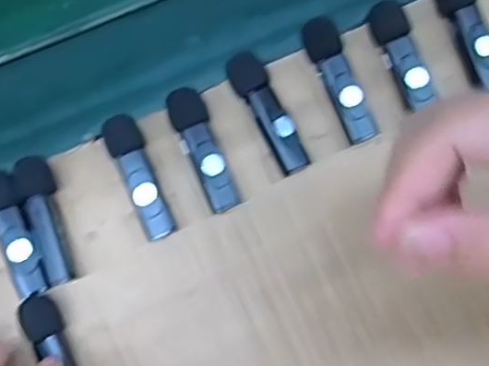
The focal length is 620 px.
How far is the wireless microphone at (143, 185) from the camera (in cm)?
31.0
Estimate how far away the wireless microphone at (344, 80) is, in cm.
31.3
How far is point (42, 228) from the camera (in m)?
0.300
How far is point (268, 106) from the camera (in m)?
0.303
